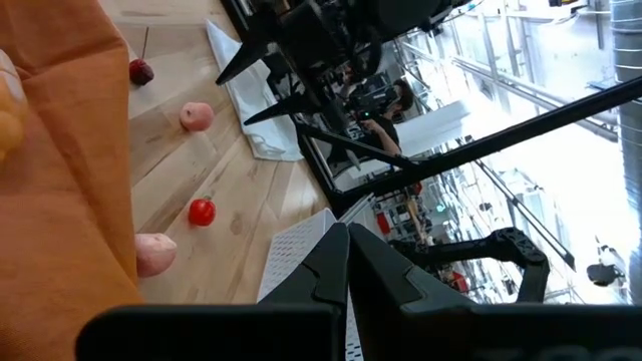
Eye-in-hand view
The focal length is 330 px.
What width must the gripper clear to close on the glossy round red toy fruit at (202,215)? Use a full sentence.

A gripper closing on the glossy round red toy fruit at (202,215) needs an opening of about 2.3 cm.

Please tell me the depth of the red ball at (141,73) as seen from the camera. Use a full sentence.

From where the picture was taken, the red ball at (141,73) is about 29.9 cm away.

